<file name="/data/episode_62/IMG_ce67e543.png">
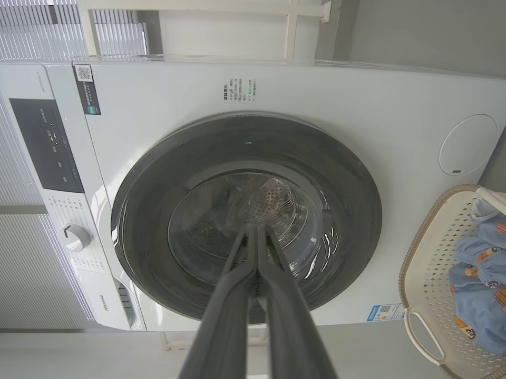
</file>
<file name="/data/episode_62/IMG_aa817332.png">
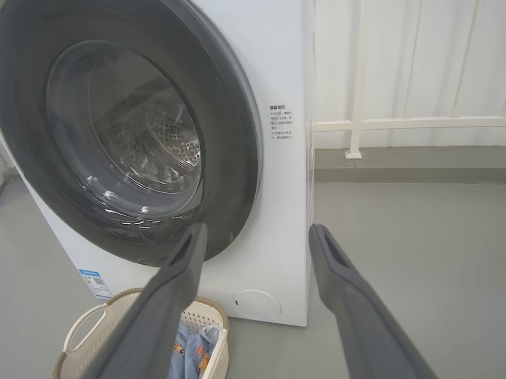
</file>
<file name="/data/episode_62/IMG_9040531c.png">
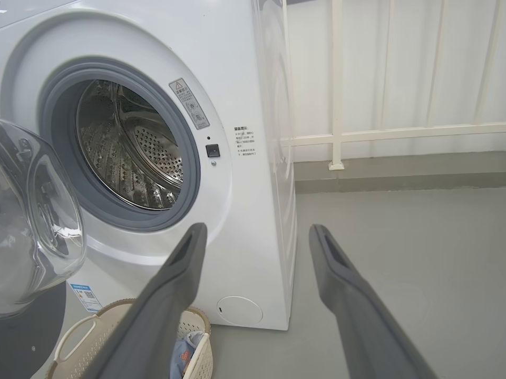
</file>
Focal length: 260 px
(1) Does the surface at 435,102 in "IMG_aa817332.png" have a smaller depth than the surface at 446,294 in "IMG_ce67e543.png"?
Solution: no
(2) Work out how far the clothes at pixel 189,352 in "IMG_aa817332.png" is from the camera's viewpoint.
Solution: about 48.4 centimeters
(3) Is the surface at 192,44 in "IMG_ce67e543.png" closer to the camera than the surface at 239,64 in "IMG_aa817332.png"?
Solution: no
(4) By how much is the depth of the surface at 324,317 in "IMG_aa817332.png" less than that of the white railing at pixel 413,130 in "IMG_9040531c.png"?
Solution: 61.8 centimeters
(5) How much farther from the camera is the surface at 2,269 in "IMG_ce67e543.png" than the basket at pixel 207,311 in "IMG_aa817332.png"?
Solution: 117.6 centimeters
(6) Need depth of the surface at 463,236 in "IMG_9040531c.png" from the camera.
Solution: about 85.5 centimeters
